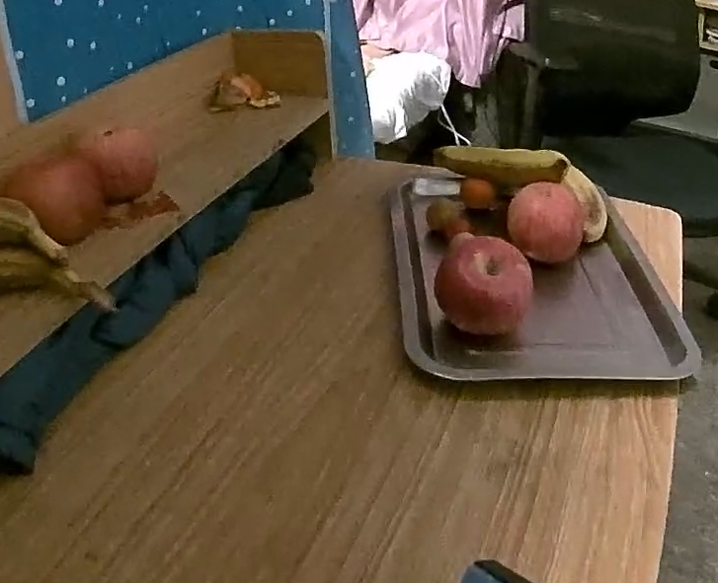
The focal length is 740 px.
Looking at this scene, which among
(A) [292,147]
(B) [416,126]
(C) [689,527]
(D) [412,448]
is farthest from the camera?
(B) [416,126]

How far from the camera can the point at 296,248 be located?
0.61 metres

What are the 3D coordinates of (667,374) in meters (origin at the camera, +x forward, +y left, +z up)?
(0.450, -0.204, -0.048)

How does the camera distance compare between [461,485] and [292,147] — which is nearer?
[461,485]

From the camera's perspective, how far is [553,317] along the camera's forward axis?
20.67 inches

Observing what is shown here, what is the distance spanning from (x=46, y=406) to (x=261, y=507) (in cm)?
15.0

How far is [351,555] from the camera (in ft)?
1.14

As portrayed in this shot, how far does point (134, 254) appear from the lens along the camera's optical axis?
483 millimetres

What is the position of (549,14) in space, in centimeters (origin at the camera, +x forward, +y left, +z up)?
(161.6, -46.8, 65.9)

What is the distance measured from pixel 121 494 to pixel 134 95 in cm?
37.7

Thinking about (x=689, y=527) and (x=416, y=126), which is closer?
(x=689, y=527)

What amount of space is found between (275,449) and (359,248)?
0.24 metres

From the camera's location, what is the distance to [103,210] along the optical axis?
0.50 metres

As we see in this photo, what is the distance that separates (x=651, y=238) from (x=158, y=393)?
445mm

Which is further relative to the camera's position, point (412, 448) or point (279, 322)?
point (279, 322)

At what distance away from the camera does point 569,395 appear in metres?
0.45

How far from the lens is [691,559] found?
3.891ft

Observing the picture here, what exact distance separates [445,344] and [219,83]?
0.40 m

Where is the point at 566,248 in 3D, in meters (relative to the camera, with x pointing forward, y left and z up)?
(0.569, -0.166, 0.037)

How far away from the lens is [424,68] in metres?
2.25

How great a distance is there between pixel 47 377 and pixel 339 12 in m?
0.61

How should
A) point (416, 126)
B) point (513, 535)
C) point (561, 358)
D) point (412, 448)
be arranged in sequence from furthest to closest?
point (416, 126) > point (561, 358) > point (412, 448) > point (513, 535)

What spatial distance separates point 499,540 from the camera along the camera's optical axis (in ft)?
1.16
